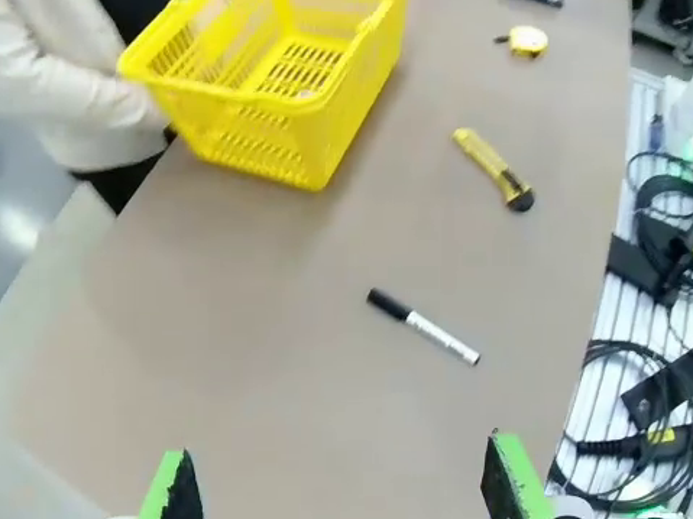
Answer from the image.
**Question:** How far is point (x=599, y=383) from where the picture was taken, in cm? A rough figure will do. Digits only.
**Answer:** 64

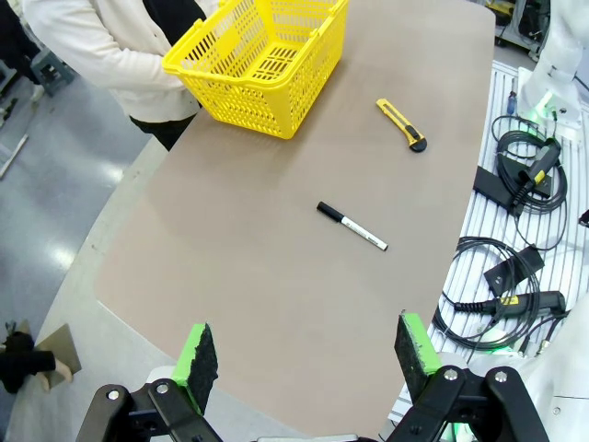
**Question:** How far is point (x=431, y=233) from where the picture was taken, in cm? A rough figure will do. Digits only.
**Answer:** 52

